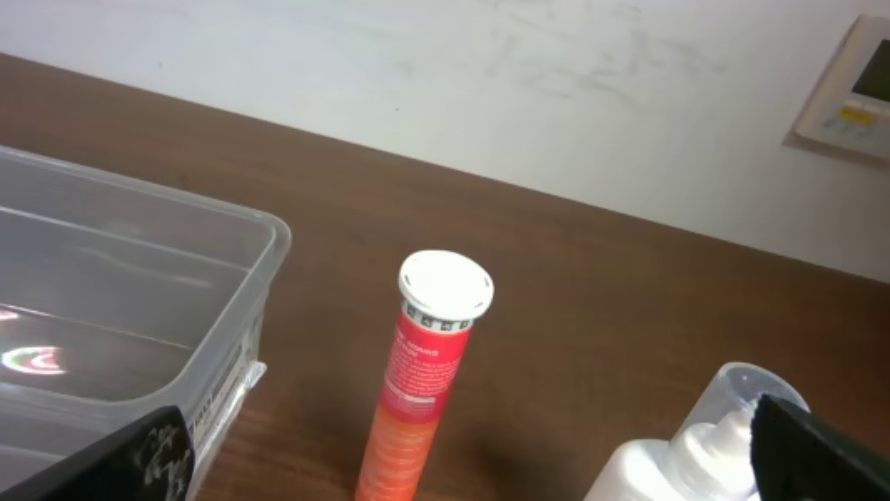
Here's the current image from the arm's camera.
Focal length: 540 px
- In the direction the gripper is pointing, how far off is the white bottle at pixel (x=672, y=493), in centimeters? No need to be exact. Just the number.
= 6
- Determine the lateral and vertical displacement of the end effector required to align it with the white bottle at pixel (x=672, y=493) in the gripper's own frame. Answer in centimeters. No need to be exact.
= 8 to the right, 9 down
